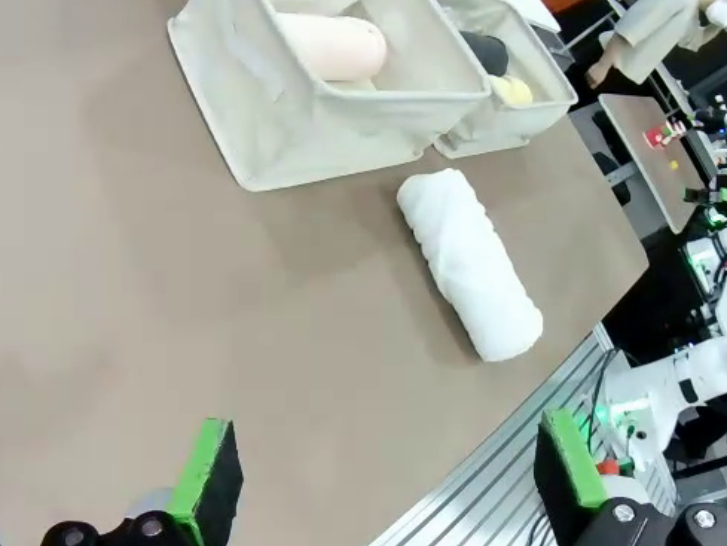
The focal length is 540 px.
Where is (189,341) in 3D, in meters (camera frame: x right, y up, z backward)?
(-0.128, -0.050, -0.381)

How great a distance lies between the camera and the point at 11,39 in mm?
372

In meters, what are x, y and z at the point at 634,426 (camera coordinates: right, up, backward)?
(0.523, -0.297, -0.928)

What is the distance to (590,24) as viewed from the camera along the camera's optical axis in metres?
3.811

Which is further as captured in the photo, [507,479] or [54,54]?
[507,479]

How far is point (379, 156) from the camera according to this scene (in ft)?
1.864

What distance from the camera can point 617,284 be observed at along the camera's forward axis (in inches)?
35.22

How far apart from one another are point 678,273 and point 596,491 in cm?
208.0

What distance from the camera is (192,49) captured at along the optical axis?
472mm

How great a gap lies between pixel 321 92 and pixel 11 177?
24.3 cm

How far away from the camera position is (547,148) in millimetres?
939

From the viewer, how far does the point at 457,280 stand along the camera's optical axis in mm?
539

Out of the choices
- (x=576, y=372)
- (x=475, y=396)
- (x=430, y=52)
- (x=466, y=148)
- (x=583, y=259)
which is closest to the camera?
(x=475, y=396)

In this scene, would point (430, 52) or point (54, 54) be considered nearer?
point (54, 54)

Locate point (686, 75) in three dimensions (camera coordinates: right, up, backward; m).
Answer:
(2.509, 1.559, -3.499)

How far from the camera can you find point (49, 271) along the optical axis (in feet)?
1.094

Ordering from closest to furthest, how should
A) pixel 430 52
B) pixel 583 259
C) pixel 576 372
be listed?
pixel 430 52, pixel 583 259, pixel 576 372

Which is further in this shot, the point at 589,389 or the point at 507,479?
the point at 589,389

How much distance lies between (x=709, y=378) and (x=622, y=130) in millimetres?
1214

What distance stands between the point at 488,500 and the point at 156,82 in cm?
65.3

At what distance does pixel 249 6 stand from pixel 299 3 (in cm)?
17.2

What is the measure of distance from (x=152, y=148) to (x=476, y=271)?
32.9 centimetres

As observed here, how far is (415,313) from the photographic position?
0.538 meters
